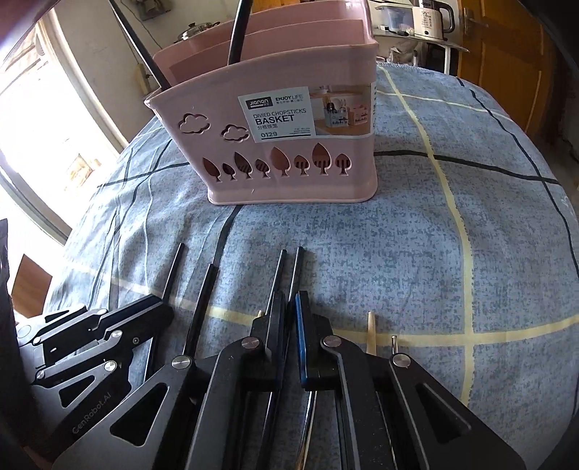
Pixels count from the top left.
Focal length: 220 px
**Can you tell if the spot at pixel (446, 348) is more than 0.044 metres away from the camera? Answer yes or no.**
yes

